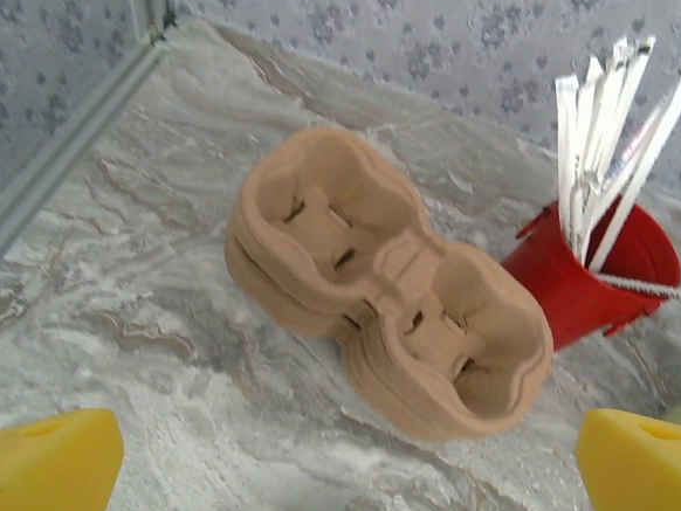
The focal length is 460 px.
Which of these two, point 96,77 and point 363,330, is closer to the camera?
point 363,330

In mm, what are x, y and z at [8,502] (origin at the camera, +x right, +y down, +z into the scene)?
(-47, 35, 64)

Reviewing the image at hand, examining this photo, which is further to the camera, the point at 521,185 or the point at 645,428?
the point at 521,185

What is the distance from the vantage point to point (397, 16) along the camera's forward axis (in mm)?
486

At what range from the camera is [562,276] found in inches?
12.65

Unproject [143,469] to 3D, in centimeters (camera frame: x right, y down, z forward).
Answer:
(-12.7, 13.8, 29.0)

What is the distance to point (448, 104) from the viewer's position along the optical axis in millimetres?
554

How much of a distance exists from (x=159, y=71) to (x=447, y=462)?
0.450m

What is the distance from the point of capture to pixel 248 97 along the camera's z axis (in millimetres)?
477

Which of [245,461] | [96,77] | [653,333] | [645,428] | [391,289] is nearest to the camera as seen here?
[645,428]

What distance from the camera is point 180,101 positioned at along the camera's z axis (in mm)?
454

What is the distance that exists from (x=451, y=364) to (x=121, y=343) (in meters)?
0.232

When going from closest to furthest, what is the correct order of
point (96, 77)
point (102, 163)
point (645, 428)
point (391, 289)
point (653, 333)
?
1. point (645, 428)
2. point (391, 289)
3. point (102, 163)
4. point (653, 333)
5. point (96, 77)

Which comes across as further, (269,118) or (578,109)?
(269,118)

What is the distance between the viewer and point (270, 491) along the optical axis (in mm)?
300

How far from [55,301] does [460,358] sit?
29.1cm

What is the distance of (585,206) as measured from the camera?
13.08 inches

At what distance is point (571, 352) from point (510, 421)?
0.616 feet

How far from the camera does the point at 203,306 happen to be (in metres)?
0.353

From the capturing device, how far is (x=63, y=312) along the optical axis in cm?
32.9

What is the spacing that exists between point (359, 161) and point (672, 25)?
355 millimetres

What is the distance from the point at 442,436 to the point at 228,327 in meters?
0.174

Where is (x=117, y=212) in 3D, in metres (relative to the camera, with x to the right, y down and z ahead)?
(-0.184, -0.036, 0.378)
